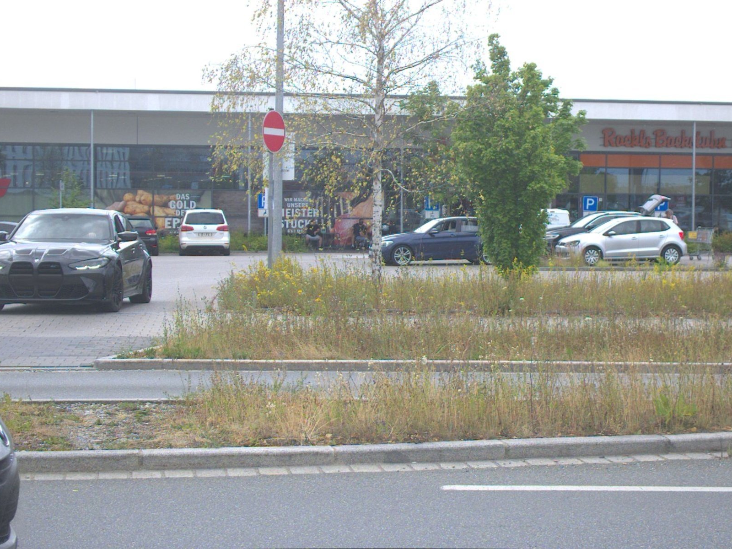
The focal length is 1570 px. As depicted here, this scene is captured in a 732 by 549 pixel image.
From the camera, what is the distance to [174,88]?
6375 cm

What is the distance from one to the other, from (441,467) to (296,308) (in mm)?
8388

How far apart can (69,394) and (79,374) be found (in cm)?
195

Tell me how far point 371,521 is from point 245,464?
132 centimetres

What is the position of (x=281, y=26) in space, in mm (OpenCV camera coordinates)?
(-1282, -3723, 23721)

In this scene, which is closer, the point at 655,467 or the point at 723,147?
the point at 655,467

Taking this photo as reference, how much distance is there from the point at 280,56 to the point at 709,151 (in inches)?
1851

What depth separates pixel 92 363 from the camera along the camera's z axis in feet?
51.1

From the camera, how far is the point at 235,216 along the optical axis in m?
56.6

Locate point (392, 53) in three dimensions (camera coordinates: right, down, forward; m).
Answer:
(0.40, -3.35, 23.87)

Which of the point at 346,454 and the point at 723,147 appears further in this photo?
the point at 723,147

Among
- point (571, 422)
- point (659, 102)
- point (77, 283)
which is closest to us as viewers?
point (571, 422)

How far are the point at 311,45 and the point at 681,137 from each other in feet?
164

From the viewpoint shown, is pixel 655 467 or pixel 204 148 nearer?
pixel 655 467

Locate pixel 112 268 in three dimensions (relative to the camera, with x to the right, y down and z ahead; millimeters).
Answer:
(-3388, -77, 20931)

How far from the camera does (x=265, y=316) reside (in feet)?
57.0

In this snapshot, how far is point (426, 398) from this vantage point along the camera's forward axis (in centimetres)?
987

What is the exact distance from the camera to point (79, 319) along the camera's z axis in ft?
66.1

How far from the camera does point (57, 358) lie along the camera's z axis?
15839 mm

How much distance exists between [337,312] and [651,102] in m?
51.1

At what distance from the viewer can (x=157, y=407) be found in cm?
1121

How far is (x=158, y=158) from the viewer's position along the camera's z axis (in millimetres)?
68276

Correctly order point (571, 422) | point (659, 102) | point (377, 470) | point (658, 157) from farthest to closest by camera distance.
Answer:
point (658, 157), point (659, 102), point (571, 422), point (377, 470)
